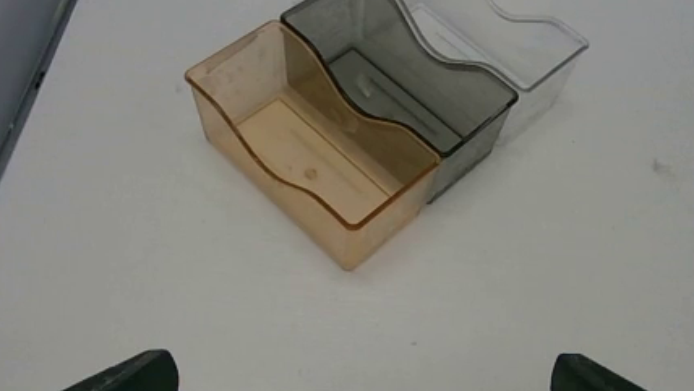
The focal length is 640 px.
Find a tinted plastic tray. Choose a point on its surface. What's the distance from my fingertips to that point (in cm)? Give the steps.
Where the fingertips would meet: at (363, 365), depth ≈ 14.9 cm
Tinted plastic tray: at (349, 172), depth ≈ 45.6 cm
Forward = object depth - fingertip depth = 45.6 - 14.9 = 30.7 cm
Right of the fingertips ≈ -2.1 cm
Down from the fingertips ≈ -10.3 cm
Distance = sqrt(forward^2 + right^2 + down^2) = sqrt(30.7^2 + (-2.1)^2 + (-10.3)^2) = 32.4 cm
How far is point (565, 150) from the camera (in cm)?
48.5
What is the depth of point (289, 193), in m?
0.40
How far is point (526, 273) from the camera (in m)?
0.44
